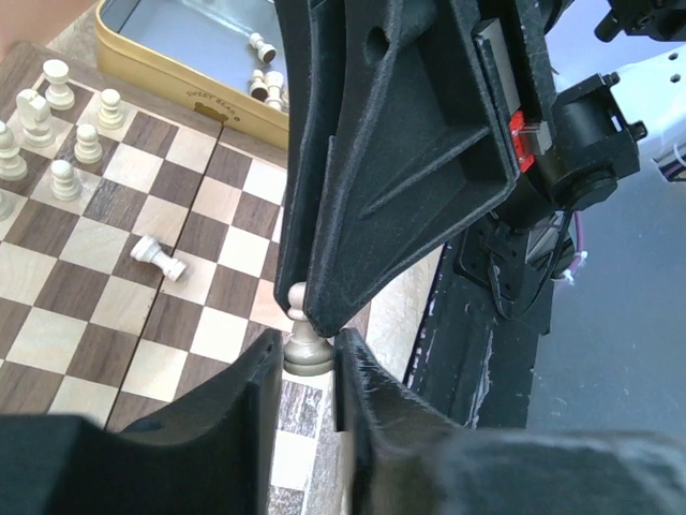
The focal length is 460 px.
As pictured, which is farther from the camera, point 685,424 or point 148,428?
point 685,424

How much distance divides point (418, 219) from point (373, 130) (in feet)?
0.111

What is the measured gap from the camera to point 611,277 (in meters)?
0.508

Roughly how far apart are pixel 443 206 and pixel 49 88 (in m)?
0.276

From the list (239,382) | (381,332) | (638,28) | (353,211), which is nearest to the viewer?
(239,382)

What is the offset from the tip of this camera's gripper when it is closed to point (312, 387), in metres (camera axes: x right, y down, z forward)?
(-0.011, 0.058, 0.151)

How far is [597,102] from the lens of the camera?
352 millimetres

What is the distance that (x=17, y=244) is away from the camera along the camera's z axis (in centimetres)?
25.8

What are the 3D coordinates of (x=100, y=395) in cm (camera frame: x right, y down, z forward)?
(-13.2, 7.5, 24.6)

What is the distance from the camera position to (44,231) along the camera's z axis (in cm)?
26.7

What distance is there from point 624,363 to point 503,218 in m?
0.193

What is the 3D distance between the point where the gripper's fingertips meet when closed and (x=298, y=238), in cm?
3.3

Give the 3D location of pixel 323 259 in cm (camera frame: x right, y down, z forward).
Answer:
(-0.6, 0.0, 13.1)

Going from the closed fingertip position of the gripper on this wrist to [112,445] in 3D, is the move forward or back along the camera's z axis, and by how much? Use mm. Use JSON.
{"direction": "back", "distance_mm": 109}

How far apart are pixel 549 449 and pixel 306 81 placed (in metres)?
0.132

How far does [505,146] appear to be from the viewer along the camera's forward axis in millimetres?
145

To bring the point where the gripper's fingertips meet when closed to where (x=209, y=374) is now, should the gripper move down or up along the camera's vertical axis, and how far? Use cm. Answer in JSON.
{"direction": "down", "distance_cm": 4.4}

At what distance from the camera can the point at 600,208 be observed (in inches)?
21.78

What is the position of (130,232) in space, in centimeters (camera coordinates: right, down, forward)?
(-13.4, -1.6, 28.7)

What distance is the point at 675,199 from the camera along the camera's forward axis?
0.642 m

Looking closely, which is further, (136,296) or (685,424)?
(685,424)

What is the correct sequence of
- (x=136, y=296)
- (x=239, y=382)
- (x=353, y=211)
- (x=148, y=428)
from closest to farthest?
(x=148, y=428), (x=239, y=382), (x=353, y=211), (x=136, y=296)

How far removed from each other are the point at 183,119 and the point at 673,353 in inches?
21.50

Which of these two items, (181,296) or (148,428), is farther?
(181,296)

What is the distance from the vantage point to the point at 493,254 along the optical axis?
1.418ft

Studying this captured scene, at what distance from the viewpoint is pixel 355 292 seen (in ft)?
0.453

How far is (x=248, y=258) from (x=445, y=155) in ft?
0.662
